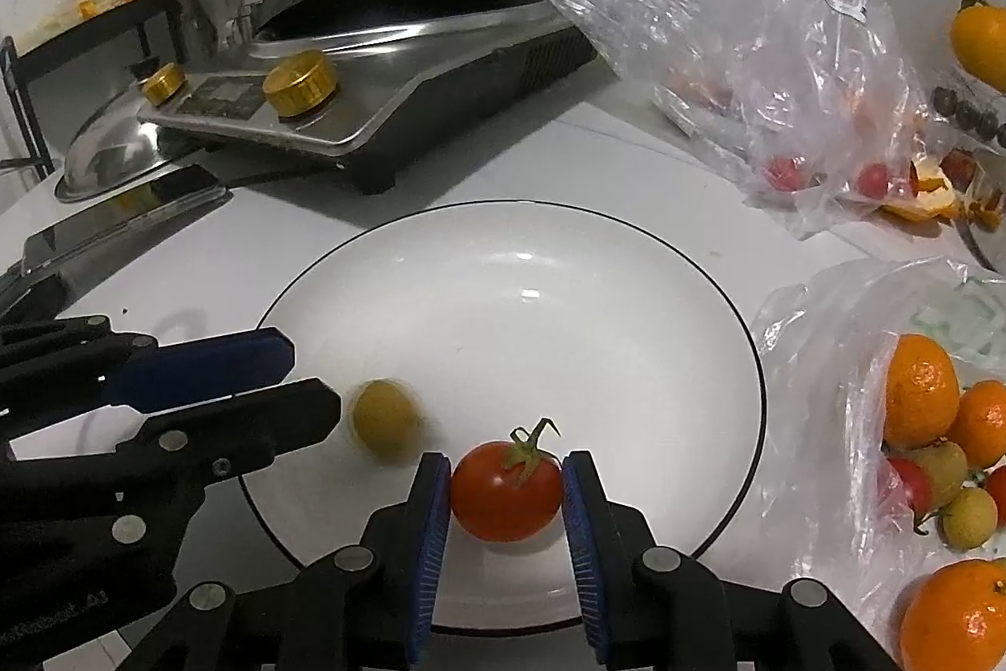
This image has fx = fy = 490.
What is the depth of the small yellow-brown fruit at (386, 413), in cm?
16.7
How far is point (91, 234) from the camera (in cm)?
24.2
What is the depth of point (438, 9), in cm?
30.5
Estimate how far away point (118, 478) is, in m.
0.071
